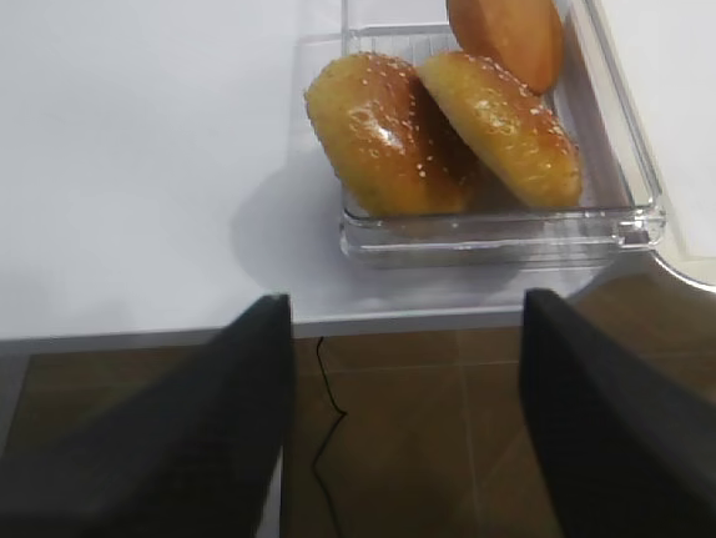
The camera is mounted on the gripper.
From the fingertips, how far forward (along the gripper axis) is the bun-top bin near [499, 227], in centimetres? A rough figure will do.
The bun-top bin near [499, 227] is 14 centimetres ahead.
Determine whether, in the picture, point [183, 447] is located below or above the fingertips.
Point [183, 447] appears below the fingertips in the picture.
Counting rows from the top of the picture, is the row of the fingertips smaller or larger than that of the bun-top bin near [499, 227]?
The row number is larger for the fingertips.
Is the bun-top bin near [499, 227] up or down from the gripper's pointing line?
Move the gripper down.
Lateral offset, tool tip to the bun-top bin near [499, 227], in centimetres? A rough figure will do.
Probably 4 centimetres to the right.
